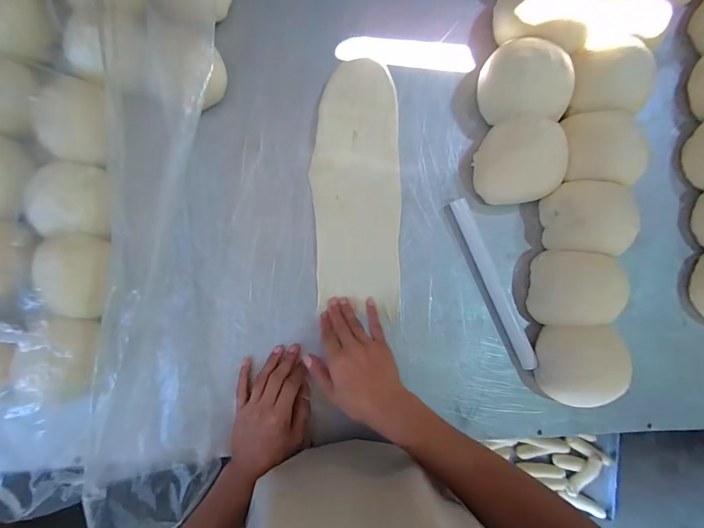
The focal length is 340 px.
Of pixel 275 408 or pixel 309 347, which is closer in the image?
pixel 275 408

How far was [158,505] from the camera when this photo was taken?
37.9 cm

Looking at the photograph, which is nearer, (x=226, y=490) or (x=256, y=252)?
(x=226, y=490)

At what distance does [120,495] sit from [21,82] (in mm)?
478

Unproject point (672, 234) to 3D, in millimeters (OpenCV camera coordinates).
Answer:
(483, -44, 507)

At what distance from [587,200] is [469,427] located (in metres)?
0.349

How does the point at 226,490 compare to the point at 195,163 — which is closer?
the point at 226,490

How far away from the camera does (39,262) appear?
0.371 meters

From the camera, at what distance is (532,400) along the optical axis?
1.567 ft

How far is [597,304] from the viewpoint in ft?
1.494

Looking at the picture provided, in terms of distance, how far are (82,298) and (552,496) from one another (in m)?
0.531

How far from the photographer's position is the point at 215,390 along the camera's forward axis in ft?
1.389

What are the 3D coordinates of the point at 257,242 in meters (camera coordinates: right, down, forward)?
(-0.127, -0.029, 0.451)

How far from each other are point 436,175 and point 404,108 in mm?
105

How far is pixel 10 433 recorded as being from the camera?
367 millimetres

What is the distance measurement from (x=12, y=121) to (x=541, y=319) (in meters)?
0.702

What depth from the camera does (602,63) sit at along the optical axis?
1.463 feet

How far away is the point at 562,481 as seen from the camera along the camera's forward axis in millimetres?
1353

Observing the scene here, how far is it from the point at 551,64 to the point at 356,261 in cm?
34.7

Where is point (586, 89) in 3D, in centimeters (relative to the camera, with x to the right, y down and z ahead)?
(32.3, -24.0, 46.4)

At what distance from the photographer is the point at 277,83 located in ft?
1.518
